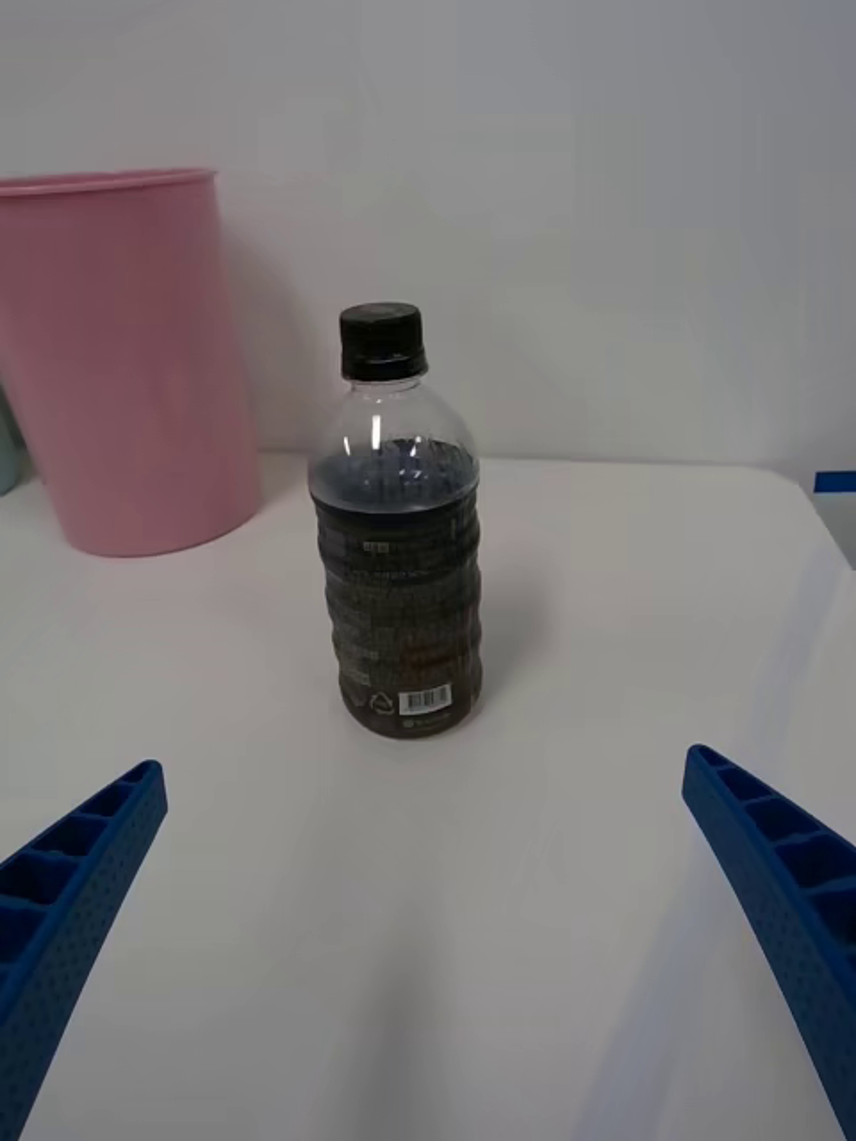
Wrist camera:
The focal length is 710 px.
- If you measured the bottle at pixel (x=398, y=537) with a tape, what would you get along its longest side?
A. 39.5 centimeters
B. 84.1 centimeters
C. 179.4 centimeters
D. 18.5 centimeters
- D.
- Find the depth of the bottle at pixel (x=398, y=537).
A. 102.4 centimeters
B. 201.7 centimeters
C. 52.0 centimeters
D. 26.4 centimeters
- D.
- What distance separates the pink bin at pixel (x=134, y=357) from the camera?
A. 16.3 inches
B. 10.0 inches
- A.
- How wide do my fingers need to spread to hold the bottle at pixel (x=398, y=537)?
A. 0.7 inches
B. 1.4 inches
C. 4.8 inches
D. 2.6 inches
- D.
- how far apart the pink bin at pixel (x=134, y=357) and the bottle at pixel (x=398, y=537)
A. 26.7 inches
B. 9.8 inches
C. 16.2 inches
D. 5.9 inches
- B.
